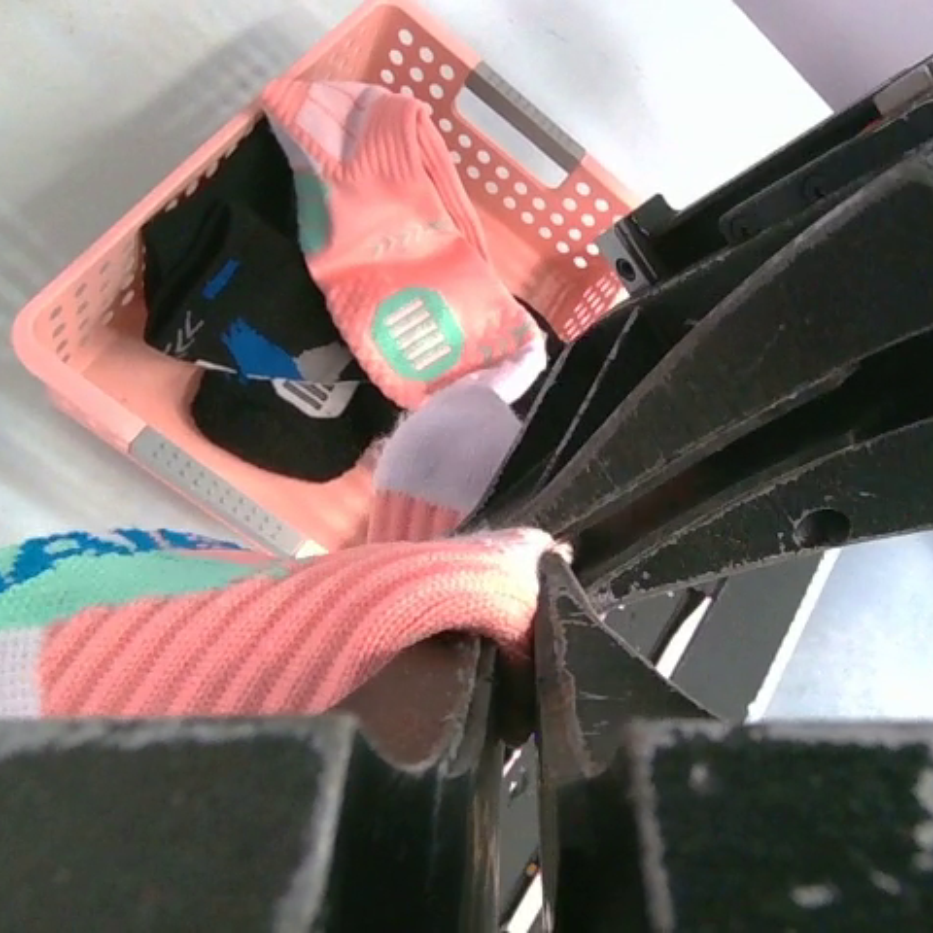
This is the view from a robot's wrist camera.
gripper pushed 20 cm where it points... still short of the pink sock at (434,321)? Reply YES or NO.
YES

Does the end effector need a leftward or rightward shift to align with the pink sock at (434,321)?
I'd say left.

